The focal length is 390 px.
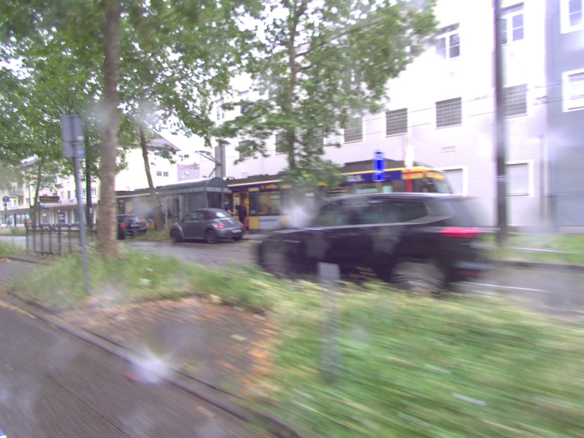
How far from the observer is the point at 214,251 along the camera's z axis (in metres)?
13.0

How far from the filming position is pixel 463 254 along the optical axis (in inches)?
225

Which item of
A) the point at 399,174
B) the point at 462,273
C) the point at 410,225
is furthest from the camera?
the point at 399,174

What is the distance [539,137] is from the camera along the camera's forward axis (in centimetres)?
1920

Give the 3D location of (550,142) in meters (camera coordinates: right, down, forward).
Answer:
(12.21, -3.54, 18.86)

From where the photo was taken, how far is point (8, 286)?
727 cm

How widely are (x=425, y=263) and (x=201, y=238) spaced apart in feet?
40.2

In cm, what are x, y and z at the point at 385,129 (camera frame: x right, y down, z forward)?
(575, -534, 2399)

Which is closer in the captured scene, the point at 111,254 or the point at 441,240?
the point at 441,240

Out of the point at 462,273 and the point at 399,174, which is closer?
the point at 462,273

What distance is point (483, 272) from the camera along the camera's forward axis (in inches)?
216

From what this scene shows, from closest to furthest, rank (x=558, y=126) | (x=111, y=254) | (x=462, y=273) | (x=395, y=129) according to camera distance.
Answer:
(x=462, y=273) < (x=111, y=254) < (x=558, y=126) < (x=395, y=129)

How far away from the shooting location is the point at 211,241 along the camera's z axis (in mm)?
16051

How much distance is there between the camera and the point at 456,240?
5658mm

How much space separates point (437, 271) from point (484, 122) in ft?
57.9

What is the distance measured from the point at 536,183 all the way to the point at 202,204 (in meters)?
16.4

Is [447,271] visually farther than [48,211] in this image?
No

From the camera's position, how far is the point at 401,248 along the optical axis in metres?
6.00

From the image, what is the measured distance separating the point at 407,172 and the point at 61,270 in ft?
40.3

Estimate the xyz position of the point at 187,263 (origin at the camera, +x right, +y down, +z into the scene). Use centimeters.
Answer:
(-187, 78, 679)

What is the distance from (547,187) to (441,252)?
16.7 m

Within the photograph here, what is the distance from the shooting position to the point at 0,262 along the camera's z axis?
11.2 m

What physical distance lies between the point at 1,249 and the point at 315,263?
1169 centimetres
